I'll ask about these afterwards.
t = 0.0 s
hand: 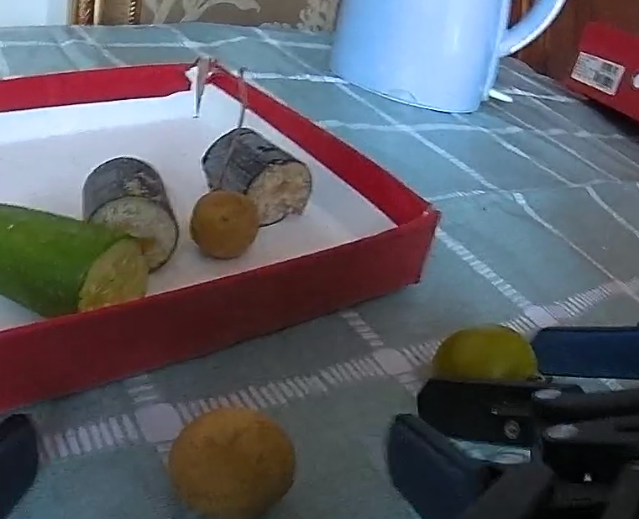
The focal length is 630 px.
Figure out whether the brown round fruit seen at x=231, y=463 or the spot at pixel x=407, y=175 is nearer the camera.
brown round fruit seen at x=231, y=463
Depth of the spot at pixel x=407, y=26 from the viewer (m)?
0.508
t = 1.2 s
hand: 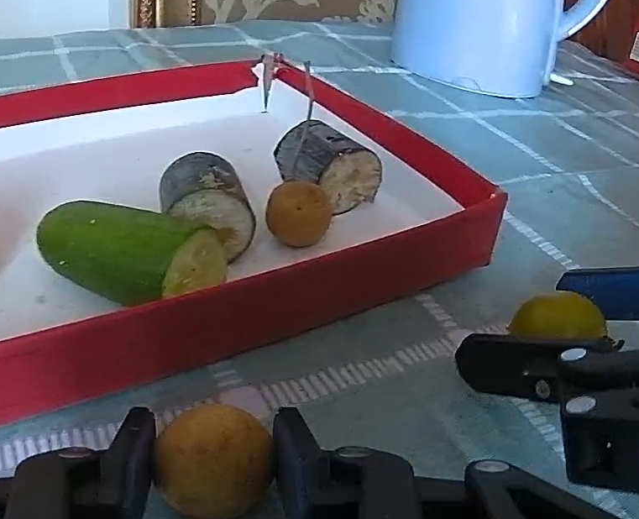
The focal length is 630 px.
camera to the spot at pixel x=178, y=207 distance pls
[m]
0.223
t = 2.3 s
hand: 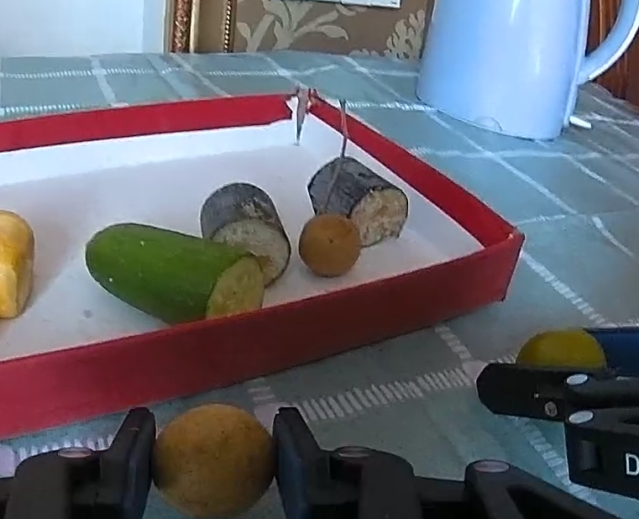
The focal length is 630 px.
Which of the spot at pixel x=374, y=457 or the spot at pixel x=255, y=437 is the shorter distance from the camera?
spot at pixel x=374, y=457
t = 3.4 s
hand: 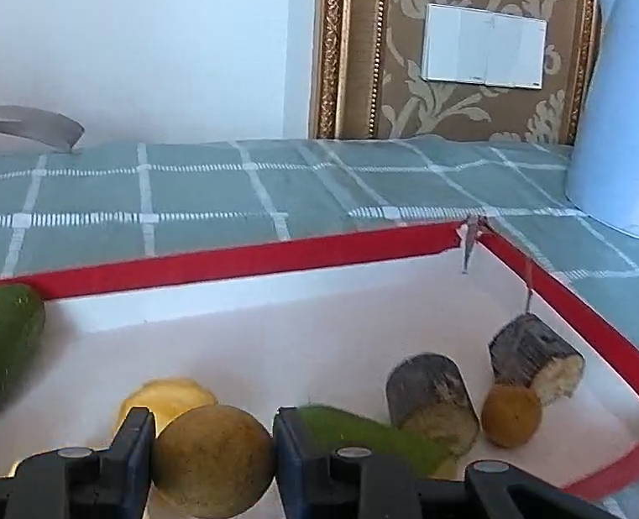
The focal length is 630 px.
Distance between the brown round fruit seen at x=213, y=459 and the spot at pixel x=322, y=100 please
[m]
0.589
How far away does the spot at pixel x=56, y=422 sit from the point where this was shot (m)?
0.240
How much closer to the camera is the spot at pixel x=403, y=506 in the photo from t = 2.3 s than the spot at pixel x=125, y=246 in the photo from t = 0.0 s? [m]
0.101
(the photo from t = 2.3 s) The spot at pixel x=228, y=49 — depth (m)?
0.705
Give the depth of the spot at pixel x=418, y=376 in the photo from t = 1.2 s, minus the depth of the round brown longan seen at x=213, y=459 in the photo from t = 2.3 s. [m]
0.078
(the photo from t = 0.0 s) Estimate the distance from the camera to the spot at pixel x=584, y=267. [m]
0.334
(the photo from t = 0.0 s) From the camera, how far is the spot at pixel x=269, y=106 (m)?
0.326
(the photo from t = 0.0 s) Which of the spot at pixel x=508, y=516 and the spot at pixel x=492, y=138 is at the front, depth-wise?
spot at pixel x=508, y=516
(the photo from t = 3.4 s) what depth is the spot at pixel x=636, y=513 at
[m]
0.232
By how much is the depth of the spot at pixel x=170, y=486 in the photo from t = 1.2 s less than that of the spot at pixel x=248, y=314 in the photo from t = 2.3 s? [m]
0.058
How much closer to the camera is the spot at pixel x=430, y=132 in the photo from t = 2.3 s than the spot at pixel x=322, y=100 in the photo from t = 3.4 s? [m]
0.177
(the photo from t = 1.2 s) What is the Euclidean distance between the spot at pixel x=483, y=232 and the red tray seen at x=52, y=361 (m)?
0.172
